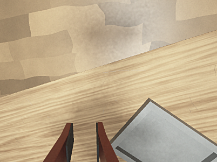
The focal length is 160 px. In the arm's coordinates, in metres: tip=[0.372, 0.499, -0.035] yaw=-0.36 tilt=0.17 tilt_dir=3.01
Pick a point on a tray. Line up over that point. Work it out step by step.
Tray: pixel (165, 147)
Going straight down, the gripper lands at: (93, 107)
Error right in the picture ≈ 0.096 m
Error up in the picture ≈ -0.050 m
Picture right, in the arm's axes = (cos(yaw), sin(yaw)) = (cos(-0.36), sin(-0.36)) = (0.936, -0.352)
Picture up, in the arm's axes = (-sin(yaw), cos(yaw)) = (0.352, 0.936)
Move = error right × picture right + error up × picture up = 0.096 × (0.936, -0.352) + (-0.050) × (0.352, 0.936) = (0.072, -0.081) m
Target = tip + move = (0.372, 0.499) + (0.072, -0.081) = (0.444, 0.418) m
Length of the move = √(0.072² + (-0.081)²) = 0.108 m
Lined up to begin with (within 0.02 m)? 0.108 ≥ 0.02, so no
